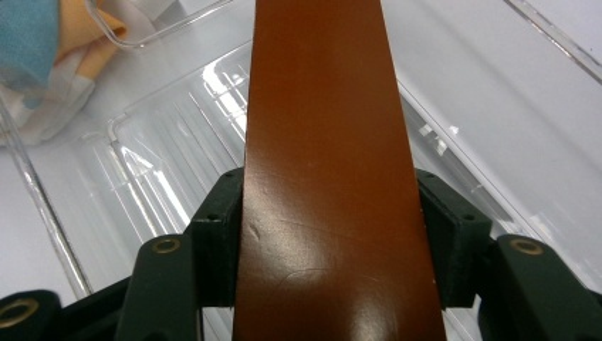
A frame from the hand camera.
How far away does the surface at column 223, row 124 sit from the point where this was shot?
0.169 m
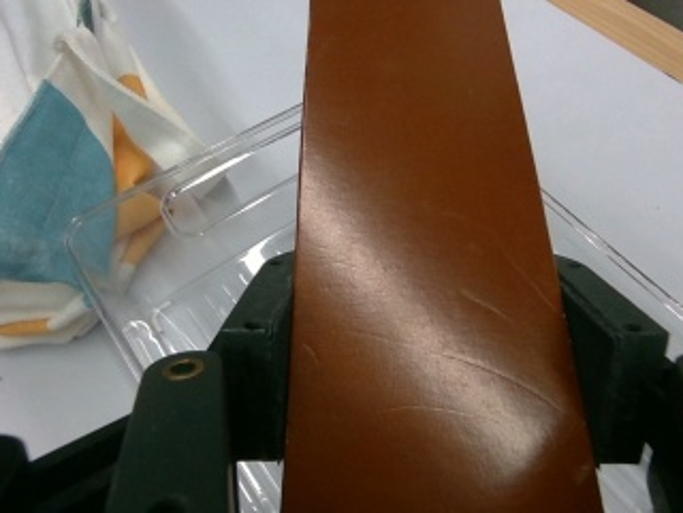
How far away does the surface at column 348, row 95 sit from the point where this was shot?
0.103 m
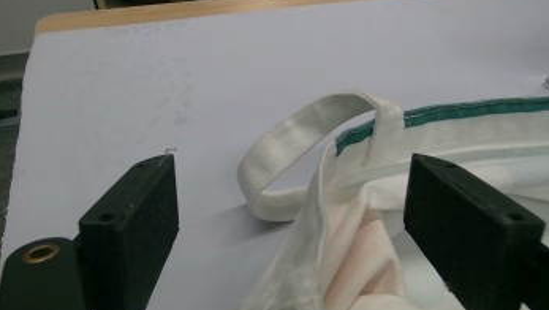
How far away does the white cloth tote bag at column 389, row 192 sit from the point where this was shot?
0.179 m
